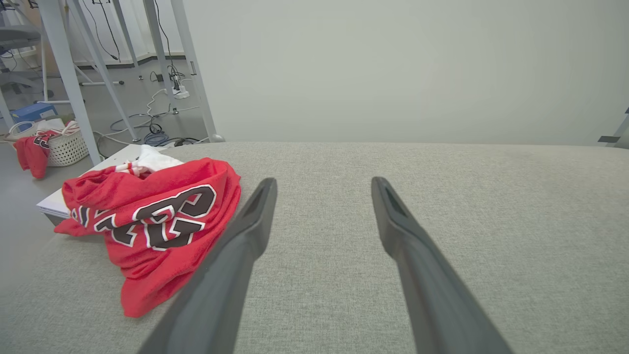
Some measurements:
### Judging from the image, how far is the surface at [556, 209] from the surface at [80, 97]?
Close to 129.7cm.

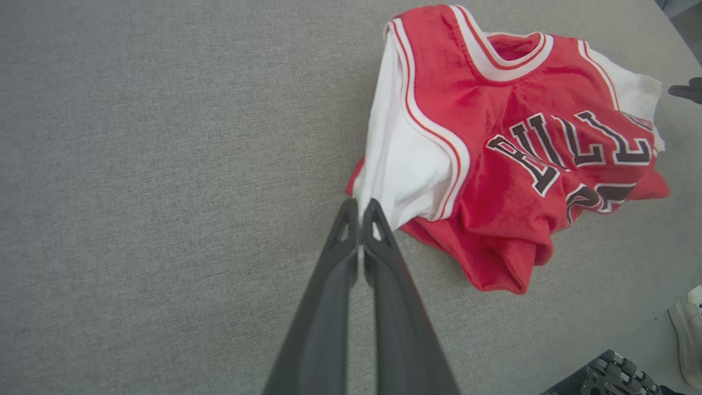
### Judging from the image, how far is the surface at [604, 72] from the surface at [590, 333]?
Close to 27.0cm.

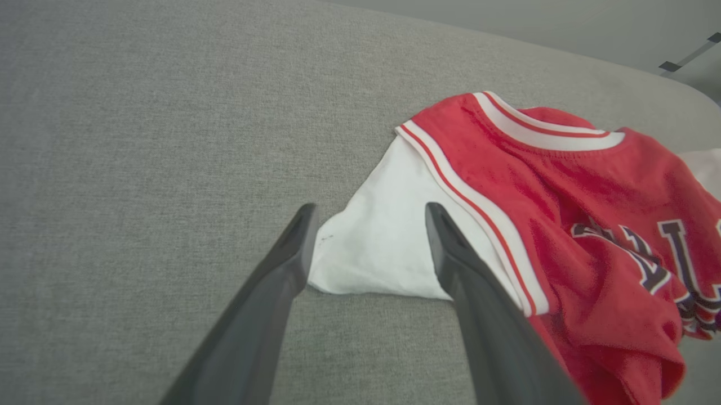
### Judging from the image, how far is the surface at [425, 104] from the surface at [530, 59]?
Close to 18.1cm.

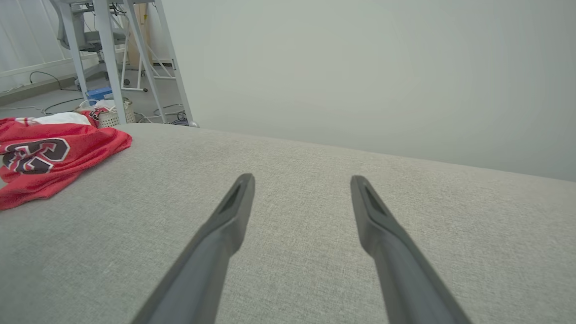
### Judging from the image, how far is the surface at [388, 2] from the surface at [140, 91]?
Close to 239.1cm.

